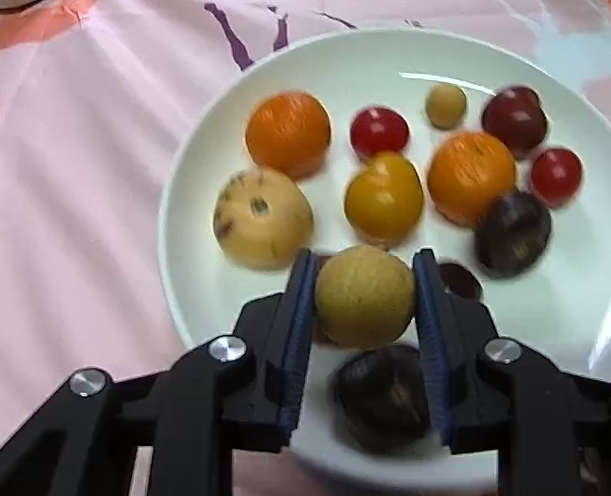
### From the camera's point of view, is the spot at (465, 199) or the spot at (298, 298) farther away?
The spot at (465, 199).

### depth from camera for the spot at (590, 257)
21.9 cm.

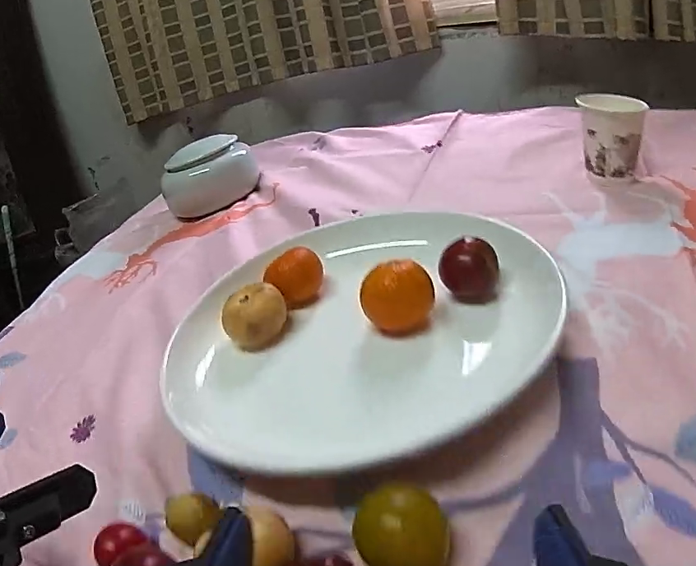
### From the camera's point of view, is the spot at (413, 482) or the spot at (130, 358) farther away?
The spot at (130, 358).

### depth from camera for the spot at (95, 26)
133.0 cm.

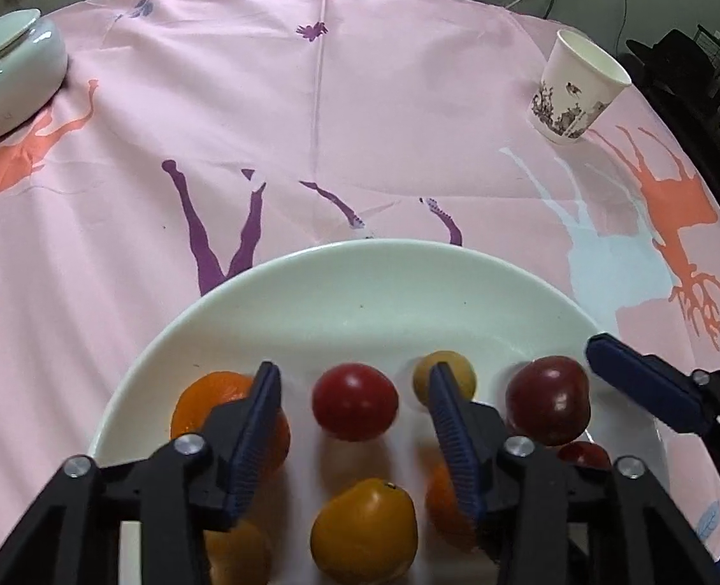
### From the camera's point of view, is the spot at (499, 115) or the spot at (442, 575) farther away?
The spot at (499, 115).

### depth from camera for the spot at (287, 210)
20.2 cm.

